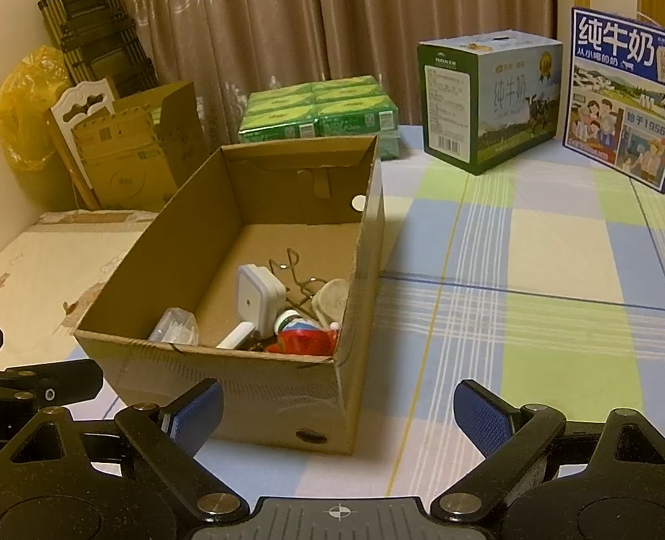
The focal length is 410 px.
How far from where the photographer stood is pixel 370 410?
1.132 feet

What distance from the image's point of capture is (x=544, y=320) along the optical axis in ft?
1.281

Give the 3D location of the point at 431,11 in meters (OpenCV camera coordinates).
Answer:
(0.357, -0.962, 1.275)

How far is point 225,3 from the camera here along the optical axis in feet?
4.758

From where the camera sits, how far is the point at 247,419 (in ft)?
0.963

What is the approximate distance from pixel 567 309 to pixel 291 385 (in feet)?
1.042

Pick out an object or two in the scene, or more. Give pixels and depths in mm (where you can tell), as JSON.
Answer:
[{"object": "green cap", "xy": [288, 321]}, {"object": "white square night light", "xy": [258, 298], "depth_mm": 395}, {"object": "clear plastic packet", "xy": [173, 327]}, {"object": "open cardboard box", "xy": [252, 390], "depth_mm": 263}]

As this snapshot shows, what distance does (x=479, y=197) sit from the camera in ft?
1.894

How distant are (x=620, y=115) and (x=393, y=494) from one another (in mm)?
676

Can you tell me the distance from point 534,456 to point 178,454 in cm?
6.9

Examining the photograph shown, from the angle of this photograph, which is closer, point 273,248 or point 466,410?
point 466,410

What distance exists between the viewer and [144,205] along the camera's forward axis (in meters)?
1.322

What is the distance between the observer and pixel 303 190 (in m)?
0.537

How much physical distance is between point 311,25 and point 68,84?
3.244 feet

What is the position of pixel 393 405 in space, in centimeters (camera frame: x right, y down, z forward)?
(5.3, 11.9, 34.4)

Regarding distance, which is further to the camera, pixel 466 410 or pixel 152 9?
pixel 152 9

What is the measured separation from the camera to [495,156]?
24.85 inches

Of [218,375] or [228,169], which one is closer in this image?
[218,375]
